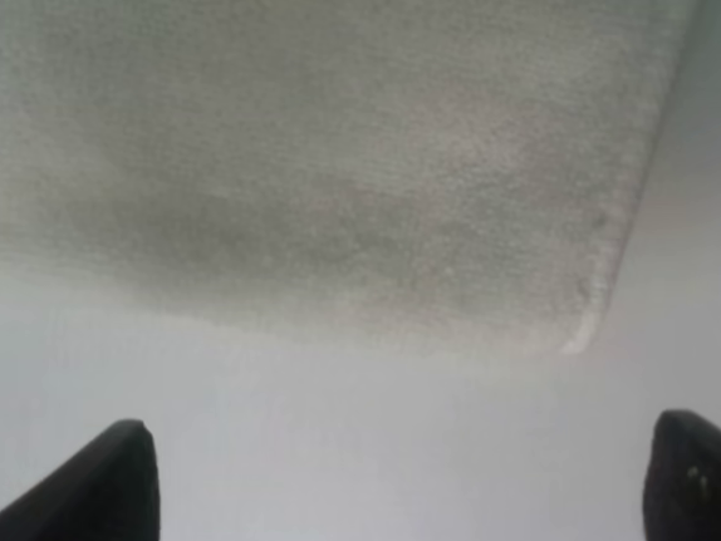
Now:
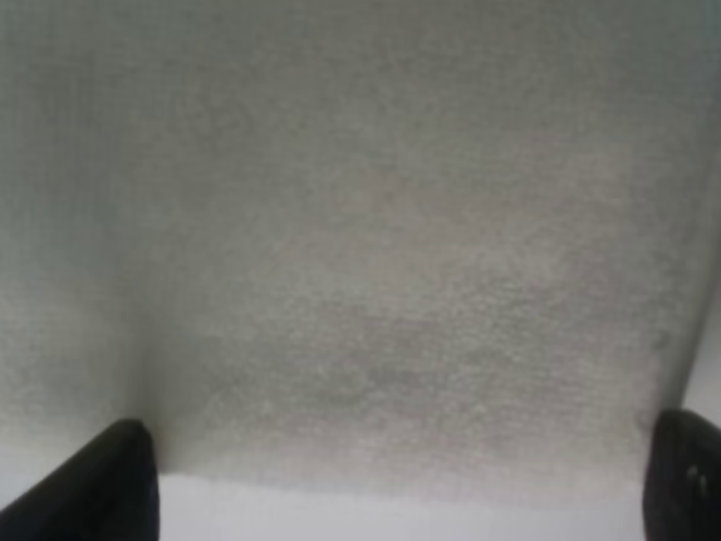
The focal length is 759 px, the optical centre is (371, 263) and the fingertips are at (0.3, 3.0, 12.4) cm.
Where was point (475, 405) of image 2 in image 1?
[444, 268]
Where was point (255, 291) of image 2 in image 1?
[260, 160]
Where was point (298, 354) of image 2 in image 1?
[295, 217]
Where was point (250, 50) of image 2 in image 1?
out of view
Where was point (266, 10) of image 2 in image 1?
out of view
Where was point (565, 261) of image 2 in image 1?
[525, 151]
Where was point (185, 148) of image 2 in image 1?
[206, 28]
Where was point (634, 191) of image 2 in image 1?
[583, 94]
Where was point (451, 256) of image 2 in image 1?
[429, 141]
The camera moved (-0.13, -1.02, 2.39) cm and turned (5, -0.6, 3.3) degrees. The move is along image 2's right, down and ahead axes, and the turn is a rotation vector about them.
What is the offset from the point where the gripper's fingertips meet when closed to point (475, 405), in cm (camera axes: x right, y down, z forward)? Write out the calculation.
In image 1: (444, 268)
Lens distortion: small
Corrected for the turn = (444, 268) rotated by (-5, 0.6, -3.3) degrees = (454, 330)
Disparity in y = 330 - 405 = -75 px
Pixels from centre = 330 - 263 = 67 px
Depth = (focal length * move down - pixels from centre * move ahead) / disparity = (759 * (-1.02) - 67 * 2.39) / (-75) = (-774.18 - 160.13) / (-75) = -934.31 / (-75) = 12.5 cm
Right of the camera = (x - centre x) * depth / focal length = (475 - 371) * 12.5 / 759 = 1.7 cm
Down from the camera = (y - centre y) * depth / focal length = (405 - 263) * 12.5 / 759 = 2.3 cm
Offset = (right, down, depth) - fingertips = (1.7, 2.3, 12.5) - (0.3, 3.0, 12.4) = (1.4, -0.7, 0.1) cm
Between the fingers? yes
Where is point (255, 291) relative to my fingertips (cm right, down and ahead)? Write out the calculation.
In image 1: (260, 160)
Lens distortion: small
Corrected for the turn = (260, 160) rotated by (-5, 0.6, -3.3) degrees = (265, 233)
Disparity in y = 233 - 291 = -58 px
Pixels from centre = 233 - 263 = -30 px
Depth = (focal length * move down - pixels from centre * move ahead) / disparity = (759 * (-1.02) - (-30) * 2.39) / (-58) = (-774.18 - (-71.7)) / (-58) = -702.48 / (-58) = 12.1 cm
Right of the camera = (x - centre x) * depth / focal length = (255 - 371) * 12.1 / 759 = -1.8 cm
Down from the camera = (y - centre y) * depth / focal length = (291 - 263) * 12.1 / 759 = 0.4 cm
Offset = (right, down, depth) - fingertips = (-1.8, 0.4, 12.1) - (0.3, 3.0, 12.4) = (-2.1, -2.6, -0.3) cm
Between the fingers? no
